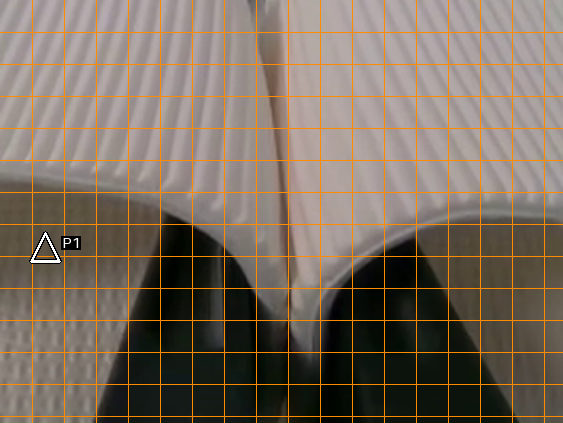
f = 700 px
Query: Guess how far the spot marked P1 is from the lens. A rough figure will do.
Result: 13 cm
